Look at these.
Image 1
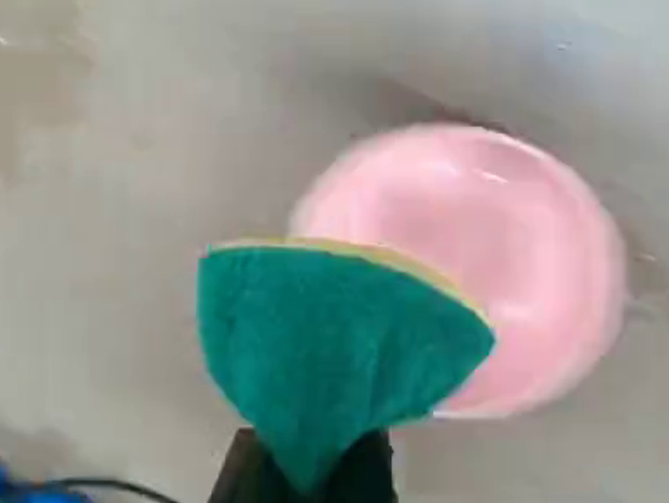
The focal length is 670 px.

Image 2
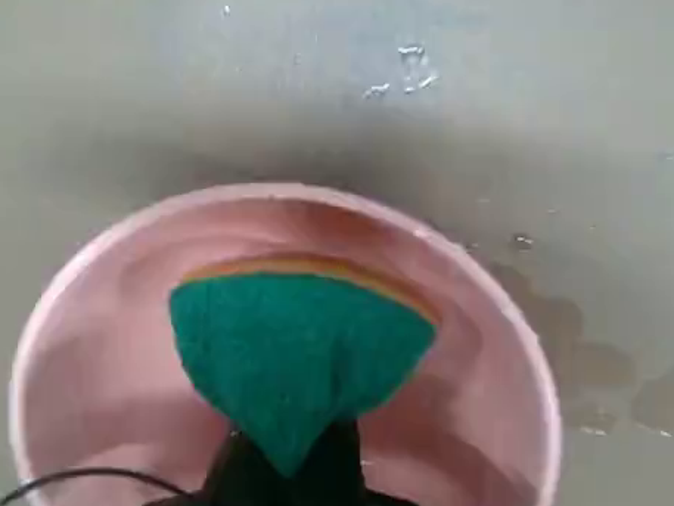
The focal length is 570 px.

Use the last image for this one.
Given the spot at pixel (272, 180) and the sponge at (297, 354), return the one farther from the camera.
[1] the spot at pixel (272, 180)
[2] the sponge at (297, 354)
1

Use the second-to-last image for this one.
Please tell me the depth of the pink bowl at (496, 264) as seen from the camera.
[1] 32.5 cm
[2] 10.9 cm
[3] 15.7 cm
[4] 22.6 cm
1

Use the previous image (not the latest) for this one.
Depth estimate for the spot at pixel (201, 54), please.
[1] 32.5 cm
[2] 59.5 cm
1

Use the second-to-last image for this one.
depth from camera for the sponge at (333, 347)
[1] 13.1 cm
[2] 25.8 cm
1

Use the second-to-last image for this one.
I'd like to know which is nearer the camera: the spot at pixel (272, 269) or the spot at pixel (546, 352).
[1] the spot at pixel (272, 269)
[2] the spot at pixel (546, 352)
1

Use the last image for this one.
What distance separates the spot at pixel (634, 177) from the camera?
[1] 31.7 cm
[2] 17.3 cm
2

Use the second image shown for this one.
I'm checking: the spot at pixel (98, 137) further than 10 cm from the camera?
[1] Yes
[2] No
1

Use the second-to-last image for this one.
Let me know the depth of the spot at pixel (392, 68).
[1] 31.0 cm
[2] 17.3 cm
1

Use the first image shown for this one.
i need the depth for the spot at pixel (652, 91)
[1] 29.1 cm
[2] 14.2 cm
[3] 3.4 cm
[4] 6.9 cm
1

